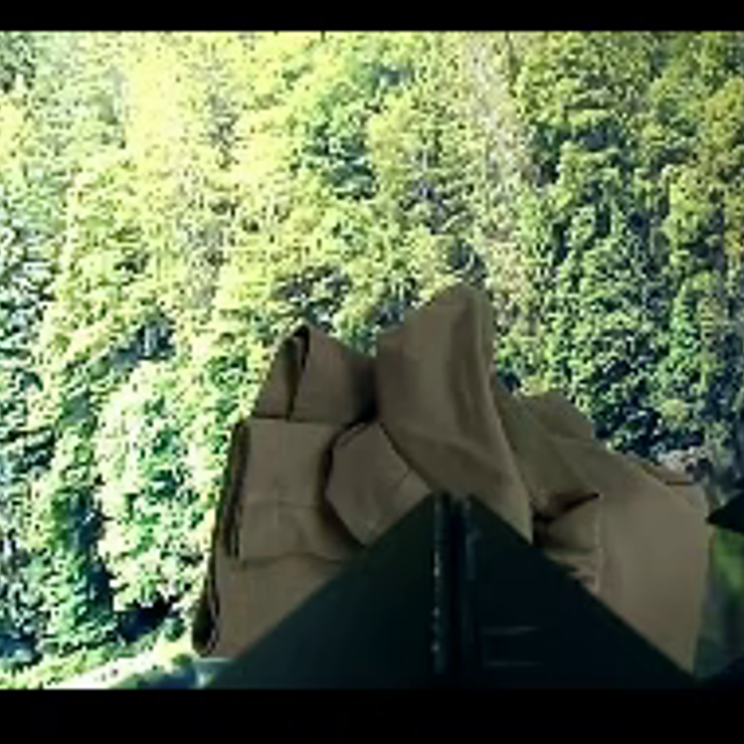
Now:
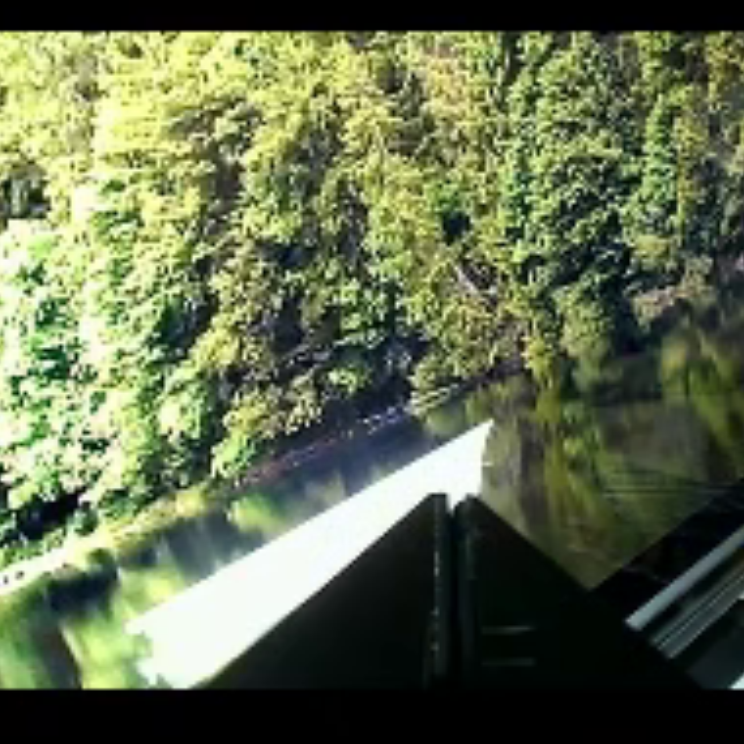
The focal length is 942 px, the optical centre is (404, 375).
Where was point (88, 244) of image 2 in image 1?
[201, 384]
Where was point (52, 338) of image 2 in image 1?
[164, 463]
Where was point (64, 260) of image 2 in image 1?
[180, 397]
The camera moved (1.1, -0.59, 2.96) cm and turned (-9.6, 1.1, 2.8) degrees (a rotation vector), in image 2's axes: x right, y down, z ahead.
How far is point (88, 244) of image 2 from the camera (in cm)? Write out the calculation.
In image 1: (201, 384)
Lens distortion: small
Without the rotation = (201, 384) rotated by (9.6, -1.1, -2.8) degrees = (176, 235)
Parallax in x = 176 - 88 = 88 px
Pixels from centre = 176 - 404 = -228 px
Depth = (focal length * move right - pixels from centre * move ahead) / parallax = (942 * 1.1 - (-228) * 2.96) / 88 = (1036.2 - (-674.88)) / 88 = 1711.08 / 88 = 19.4 cm
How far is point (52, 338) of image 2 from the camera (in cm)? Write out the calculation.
In image 1: (164, 463)
Lens distortion: small
Without the rotation = (164, 463) rotated by (9.6, -1.1, -2.8) degrees = (146, 317)
Parallax in x = 146 - 52 = 94 px
Pixels from centre = 146 - 404 = -258 px
Depth = (focal length * move right - pixels from centre * move ahead) / parallax = (942 * 1.1 - (-258) * 2.96) / 94 = (1036.2 - (-763.68)) / 94 = 1799.88 / 94 = 19.1 cm
